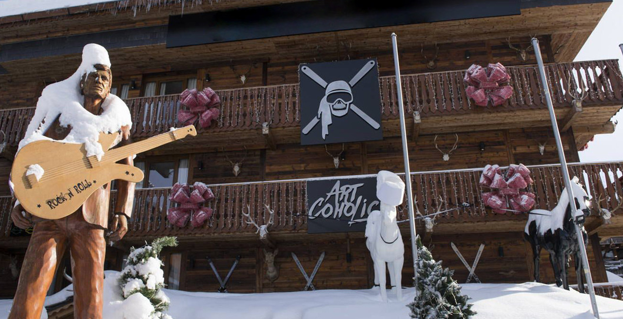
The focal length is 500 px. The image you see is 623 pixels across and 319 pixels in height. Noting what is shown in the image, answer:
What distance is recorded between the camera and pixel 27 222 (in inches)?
193

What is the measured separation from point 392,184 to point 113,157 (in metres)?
5.41

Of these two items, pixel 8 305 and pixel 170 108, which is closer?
pixel 8 305

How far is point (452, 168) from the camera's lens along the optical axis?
15513 mm

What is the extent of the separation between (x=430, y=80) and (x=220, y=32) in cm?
707

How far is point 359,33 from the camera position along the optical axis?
652 inches

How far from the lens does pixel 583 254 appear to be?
915 centimetres

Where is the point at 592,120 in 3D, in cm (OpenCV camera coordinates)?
(868, -122, 1555)

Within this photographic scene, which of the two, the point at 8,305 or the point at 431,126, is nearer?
the point at 8,305

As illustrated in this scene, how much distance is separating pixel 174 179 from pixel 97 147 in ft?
39.0

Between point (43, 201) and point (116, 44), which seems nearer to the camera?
point (43, 201)

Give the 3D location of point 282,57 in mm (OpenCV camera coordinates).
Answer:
(-1030, -3647, 17736)

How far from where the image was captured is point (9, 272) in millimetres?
15867

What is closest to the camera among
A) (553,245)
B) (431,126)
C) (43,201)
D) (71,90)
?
(43,201)

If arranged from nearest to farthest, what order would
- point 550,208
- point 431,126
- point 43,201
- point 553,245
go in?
point 43,201 → point 553,245 → point 550,208 → point 431,126

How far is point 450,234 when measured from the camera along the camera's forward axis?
14.6 meters

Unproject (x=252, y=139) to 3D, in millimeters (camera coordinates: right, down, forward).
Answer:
(-1944, -654, 16248)

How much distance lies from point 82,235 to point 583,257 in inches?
331

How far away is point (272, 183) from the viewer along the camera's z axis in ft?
47.2

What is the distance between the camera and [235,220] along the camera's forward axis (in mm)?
13962

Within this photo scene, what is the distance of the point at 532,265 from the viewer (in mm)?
14202

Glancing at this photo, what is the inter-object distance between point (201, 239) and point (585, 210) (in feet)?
33.0

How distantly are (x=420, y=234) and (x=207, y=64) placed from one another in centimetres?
972
